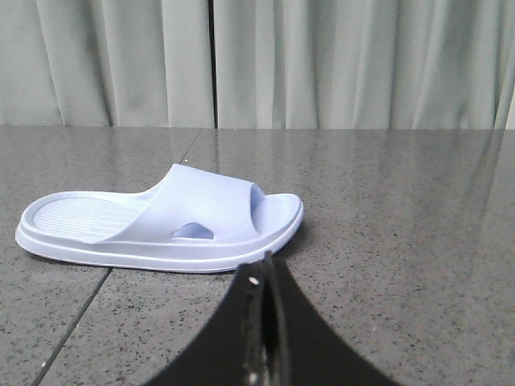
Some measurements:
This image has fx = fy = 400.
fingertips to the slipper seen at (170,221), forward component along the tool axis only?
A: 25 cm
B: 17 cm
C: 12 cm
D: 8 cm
B: 17 cm

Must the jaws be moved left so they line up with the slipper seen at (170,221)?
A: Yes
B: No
A: Yes

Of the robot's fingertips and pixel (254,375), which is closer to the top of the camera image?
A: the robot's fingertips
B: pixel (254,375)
A: the robot's fingertips

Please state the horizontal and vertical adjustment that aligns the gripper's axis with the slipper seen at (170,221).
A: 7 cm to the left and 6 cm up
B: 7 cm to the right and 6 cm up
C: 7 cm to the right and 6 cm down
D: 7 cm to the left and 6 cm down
D: 7 cm to the left and 6 cm down

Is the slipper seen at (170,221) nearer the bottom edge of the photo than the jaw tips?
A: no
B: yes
A: no

